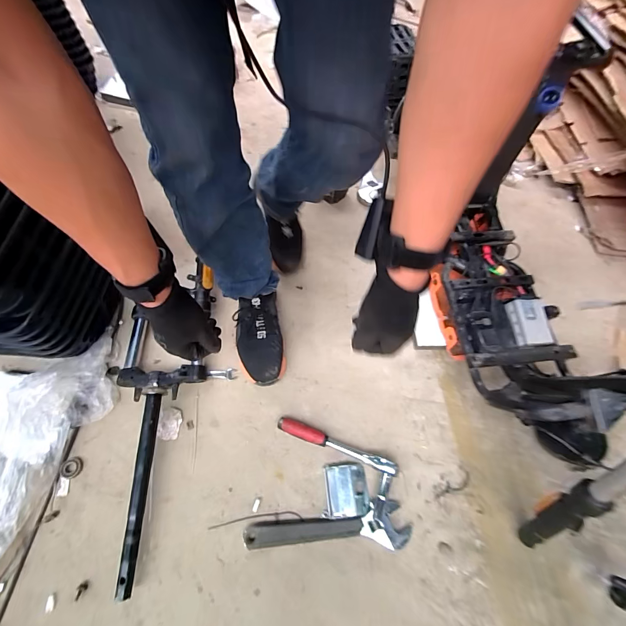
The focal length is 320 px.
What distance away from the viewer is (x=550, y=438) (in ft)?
2.088

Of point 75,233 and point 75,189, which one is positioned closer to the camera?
point 75,189

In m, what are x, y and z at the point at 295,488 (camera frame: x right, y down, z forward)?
(-0.034, 0.332, 0.604)

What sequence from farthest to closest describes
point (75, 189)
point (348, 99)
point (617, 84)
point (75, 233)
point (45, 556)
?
point (617, 84) → point (45, 556) → point (348, 99) → point (75, 233) → point (75, 189)

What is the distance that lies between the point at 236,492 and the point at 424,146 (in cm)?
62.6

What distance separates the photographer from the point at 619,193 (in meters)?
0.926

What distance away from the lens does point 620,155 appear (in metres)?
0.912

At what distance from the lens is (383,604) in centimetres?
54.1

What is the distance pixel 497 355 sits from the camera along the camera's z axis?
63.9 cm

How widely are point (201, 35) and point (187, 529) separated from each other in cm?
71.1

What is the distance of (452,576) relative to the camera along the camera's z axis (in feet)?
1.812

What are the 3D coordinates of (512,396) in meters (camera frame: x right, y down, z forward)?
(0.323, 0.136, 0.517)

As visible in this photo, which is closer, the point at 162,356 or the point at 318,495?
the point at 318,495

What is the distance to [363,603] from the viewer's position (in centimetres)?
54.2

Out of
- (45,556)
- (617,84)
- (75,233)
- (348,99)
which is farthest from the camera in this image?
(617,84)

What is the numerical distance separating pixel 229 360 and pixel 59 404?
318 millimetres

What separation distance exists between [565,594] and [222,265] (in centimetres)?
81.1

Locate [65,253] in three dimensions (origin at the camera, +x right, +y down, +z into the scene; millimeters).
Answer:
(-430, -103, 552)

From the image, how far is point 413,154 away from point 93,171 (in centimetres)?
25.5

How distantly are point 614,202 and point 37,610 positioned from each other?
158.6 cm

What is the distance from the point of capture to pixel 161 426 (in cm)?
63.2

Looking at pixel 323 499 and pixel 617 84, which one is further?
pixel 617 84

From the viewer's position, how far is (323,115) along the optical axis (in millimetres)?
352
